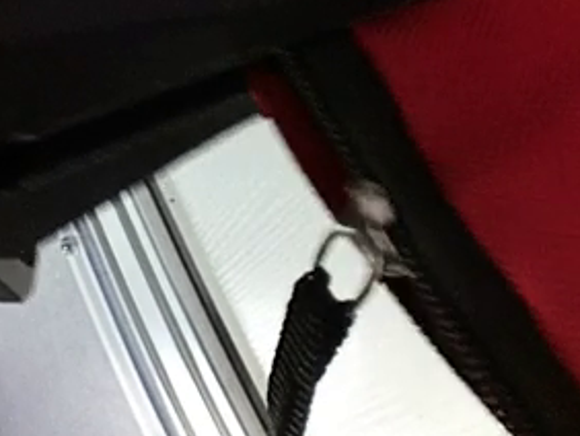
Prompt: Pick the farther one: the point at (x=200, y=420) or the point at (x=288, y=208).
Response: the point at (x=200, y=420)

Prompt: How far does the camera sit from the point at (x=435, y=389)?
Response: 0.229 m

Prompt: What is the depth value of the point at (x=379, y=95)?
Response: 0.090 m

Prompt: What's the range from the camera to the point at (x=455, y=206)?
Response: 0.088 m

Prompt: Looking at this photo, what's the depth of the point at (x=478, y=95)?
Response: 0.089 m

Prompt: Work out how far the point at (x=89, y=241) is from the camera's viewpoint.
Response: 0.364 m

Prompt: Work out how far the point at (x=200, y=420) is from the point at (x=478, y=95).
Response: 0.266 m

